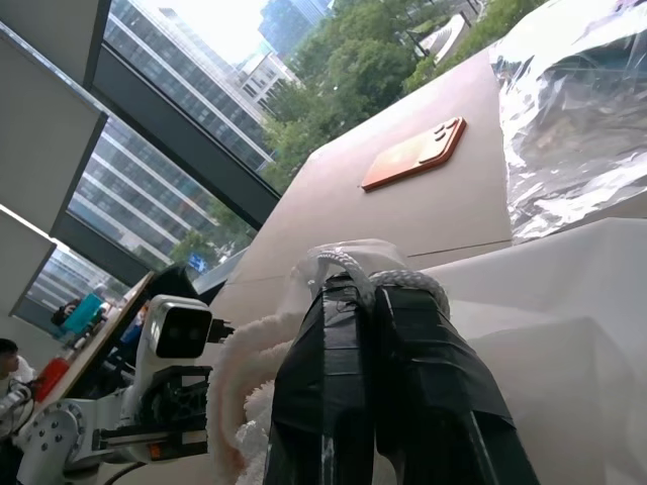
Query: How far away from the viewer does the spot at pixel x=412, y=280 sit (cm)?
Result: About 8.3cm.
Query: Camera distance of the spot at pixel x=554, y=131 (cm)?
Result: I'd say 22.1cm.
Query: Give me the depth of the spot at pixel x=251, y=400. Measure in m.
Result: The camera is 0.105m from the spot at pixel x=251, y=400.
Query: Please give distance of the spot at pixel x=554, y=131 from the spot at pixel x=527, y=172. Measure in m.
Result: Best guess: 0.026m.
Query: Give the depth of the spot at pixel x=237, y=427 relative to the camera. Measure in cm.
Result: It's 10.4cm away.
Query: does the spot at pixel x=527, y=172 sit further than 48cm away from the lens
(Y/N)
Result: N
